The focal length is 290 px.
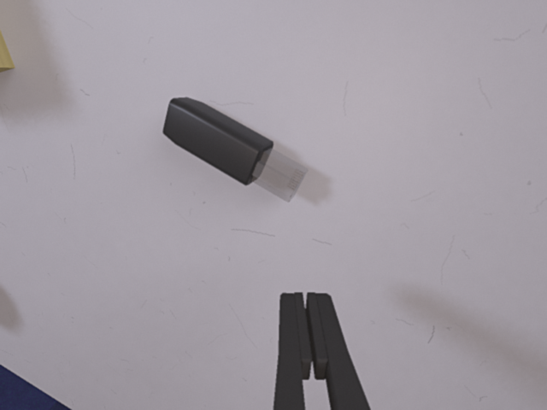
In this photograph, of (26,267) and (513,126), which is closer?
(513,126)

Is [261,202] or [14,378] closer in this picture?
[261,202]

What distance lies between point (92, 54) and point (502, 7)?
0.136m

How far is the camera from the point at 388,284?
10.7 centimetres

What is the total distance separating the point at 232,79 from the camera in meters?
0.100

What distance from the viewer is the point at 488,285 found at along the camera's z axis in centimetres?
9.5

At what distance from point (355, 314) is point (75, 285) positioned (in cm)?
17.0

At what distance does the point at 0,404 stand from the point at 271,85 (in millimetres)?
2575

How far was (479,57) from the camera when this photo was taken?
0.246ft

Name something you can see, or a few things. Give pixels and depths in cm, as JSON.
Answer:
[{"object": "plug", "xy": [232, 147], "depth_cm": 9.5}]

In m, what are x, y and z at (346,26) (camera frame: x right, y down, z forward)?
(0.021, -0.051, 0.083)

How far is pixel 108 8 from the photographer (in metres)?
0.107

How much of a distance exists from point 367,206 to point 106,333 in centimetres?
18.7

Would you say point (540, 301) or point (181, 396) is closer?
point (540, 301)

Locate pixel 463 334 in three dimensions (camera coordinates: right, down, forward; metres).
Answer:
(0.067, 0.046, 0.104)

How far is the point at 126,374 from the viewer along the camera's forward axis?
20.1 centimetres

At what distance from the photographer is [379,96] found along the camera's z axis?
86 mm

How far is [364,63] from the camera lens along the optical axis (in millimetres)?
85
